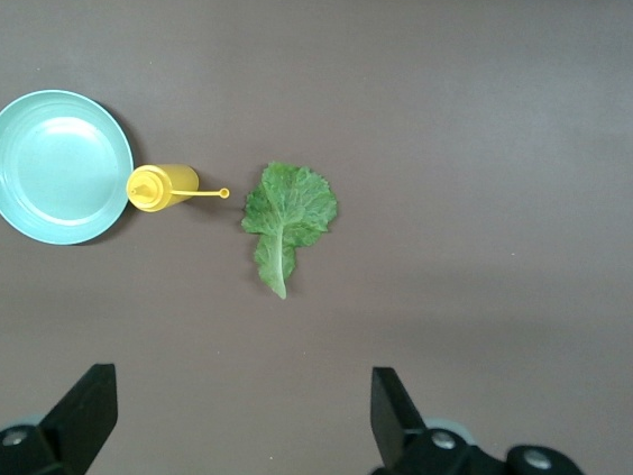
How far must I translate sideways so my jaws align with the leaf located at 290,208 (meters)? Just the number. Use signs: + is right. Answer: +0.032
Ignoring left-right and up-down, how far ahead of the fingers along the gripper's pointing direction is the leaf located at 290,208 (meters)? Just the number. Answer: 0.410
